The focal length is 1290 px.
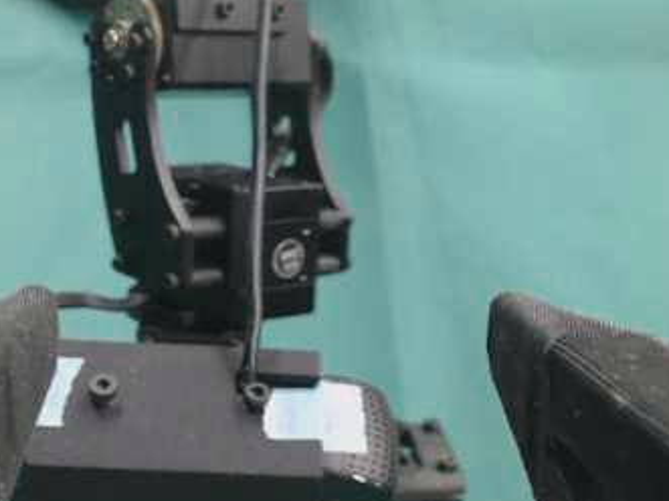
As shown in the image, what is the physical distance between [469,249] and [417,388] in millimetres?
76

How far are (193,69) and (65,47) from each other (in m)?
0.358

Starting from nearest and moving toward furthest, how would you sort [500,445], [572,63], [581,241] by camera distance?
[500,445] < [581,241] < [572,63]

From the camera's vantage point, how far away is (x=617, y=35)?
0.642 metres

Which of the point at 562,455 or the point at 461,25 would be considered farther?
the point at 461,25

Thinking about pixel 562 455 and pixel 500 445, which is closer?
pixel 562 455

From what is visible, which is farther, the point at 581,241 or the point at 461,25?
the point at 461,25

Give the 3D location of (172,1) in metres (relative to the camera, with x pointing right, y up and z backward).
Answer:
(-0.033, 0.051, -0.262)

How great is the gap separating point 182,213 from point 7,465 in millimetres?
124

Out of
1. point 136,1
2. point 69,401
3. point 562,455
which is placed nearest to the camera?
point 562,455

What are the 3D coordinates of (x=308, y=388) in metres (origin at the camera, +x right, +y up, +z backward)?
(-0.005, -0.026, -0.240)

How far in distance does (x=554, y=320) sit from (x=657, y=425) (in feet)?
0.114

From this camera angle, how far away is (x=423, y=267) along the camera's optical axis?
0.539m

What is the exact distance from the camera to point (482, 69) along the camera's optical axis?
2.034 feet

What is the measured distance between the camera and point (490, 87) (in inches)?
24.09

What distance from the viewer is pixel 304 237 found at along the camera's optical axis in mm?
268

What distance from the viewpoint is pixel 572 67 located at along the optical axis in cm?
62.6

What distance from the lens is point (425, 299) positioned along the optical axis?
20.83 inches

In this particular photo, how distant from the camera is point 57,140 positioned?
1.865 ft

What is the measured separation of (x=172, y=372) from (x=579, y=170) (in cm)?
37.7

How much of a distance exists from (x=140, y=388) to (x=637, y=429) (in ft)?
0.432

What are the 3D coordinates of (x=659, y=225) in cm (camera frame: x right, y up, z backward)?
(14.0, 1.1, -56.6)

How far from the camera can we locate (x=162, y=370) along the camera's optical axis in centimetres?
23.7
